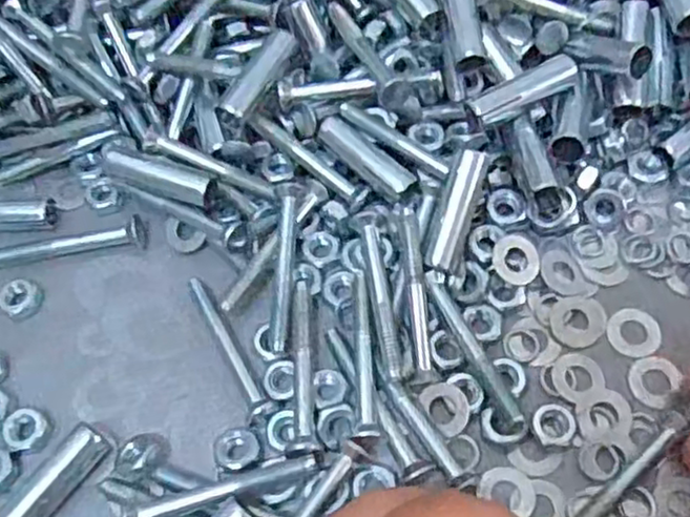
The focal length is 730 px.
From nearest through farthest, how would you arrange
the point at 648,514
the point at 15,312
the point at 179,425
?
the point at 648,514
the point at 179,425
the point at 15,312

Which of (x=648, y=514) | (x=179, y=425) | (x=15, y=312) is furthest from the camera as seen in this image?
(x=15, y=312)

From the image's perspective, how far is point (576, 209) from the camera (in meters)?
0.246

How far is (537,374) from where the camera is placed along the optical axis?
0.225 meters

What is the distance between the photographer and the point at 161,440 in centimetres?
22.4

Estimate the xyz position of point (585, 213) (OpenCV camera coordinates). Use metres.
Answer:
(0.081, -0.015, 0.247)

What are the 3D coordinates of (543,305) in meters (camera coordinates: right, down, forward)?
(0.064, 0.015, 0.236)

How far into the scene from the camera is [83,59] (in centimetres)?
26.5

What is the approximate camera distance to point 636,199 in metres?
0.254

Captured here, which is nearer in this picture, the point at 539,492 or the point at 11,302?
the point at 539,492

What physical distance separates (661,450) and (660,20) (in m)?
0.150

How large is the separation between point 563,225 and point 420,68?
0.075 m

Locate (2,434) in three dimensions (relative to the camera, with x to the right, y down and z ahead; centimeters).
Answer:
(-10.7, 5.5, 22.8)

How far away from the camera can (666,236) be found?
0.244m

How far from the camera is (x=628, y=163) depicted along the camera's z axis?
25.5 centimetres

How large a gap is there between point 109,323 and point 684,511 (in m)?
0.187

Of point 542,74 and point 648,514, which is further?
point 542,74

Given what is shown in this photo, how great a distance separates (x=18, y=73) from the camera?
0.868 feet

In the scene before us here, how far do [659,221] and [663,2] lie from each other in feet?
0.252

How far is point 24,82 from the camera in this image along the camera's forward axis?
0.877 ft

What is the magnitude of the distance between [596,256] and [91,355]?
17.1 centimetres

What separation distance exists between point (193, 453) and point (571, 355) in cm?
12.1
